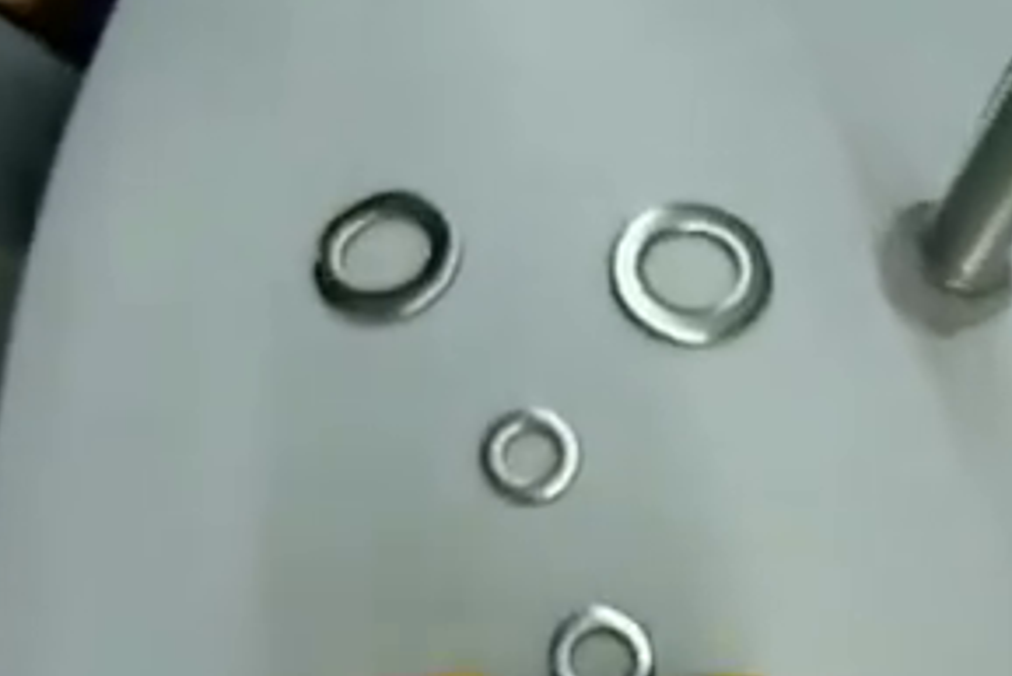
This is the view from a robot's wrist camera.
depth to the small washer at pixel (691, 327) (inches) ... 6
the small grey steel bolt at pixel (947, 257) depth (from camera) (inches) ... 6
